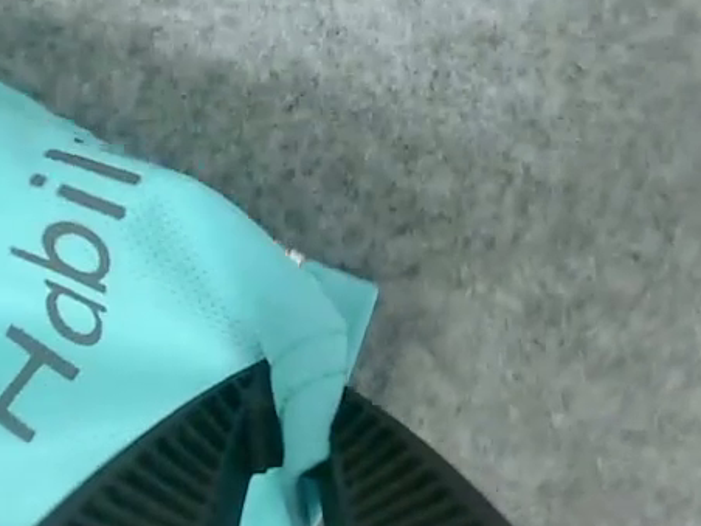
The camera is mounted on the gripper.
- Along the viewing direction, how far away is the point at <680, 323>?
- Estimated at 0.190 m.
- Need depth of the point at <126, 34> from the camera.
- I'd say 0.167 m.
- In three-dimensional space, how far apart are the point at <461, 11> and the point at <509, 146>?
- I'd say 0.035 m.
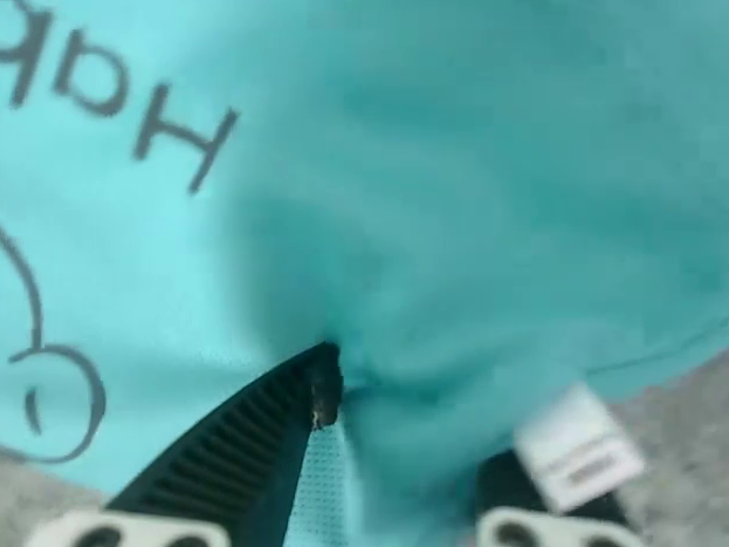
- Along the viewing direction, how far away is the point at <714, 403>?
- Estimated at 0.108 m.
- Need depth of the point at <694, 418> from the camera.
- I'd say 0.110 m.
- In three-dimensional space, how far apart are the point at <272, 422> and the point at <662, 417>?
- I'd say 0.081 m.
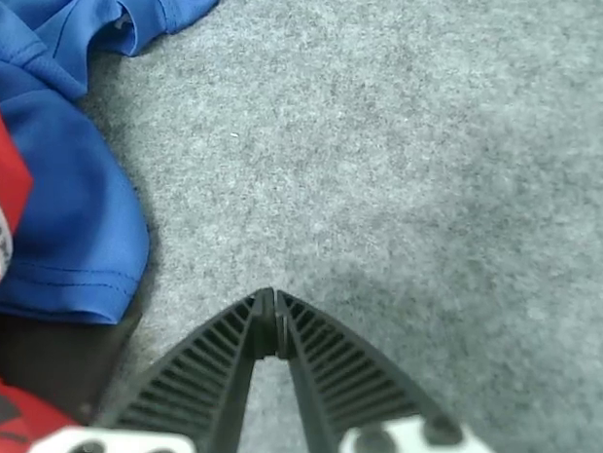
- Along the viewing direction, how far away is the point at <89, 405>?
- Estimated at 0.152 m.
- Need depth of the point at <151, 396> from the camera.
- I'd say 0.083 m.
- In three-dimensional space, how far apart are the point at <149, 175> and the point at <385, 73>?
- I'd say 0.113 m.
